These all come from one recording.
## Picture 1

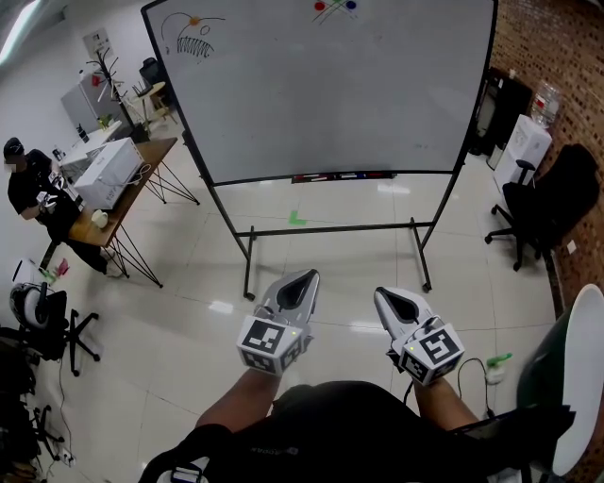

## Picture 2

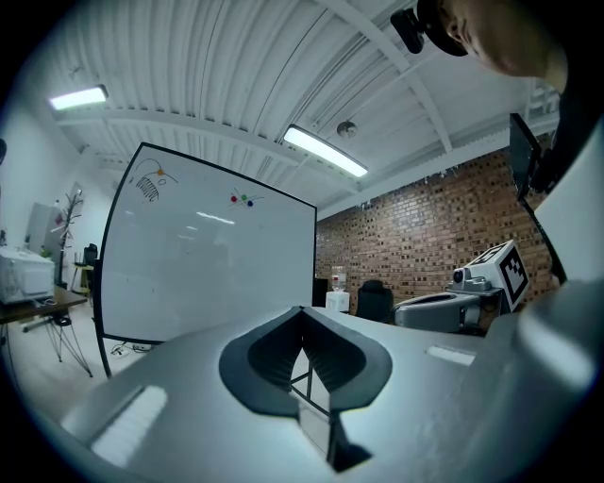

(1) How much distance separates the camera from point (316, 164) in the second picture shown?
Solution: 7 feet or so.
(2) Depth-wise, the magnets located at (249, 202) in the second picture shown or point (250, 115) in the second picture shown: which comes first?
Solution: The magnets located at (249, 202) in the second picture shown, by the look of it.
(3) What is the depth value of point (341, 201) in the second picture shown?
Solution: Around 10 feet.
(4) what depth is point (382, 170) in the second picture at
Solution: Roughly 7 feet from the viewpoint.
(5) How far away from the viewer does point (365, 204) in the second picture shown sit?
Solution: Point (365, 204) in the second picture shown sits about 8 feet away.
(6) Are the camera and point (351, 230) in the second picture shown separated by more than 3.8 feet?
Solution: Yes.
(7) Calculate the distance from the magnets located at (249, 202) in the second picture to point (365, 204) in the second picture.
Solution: I'd say 8 feet.
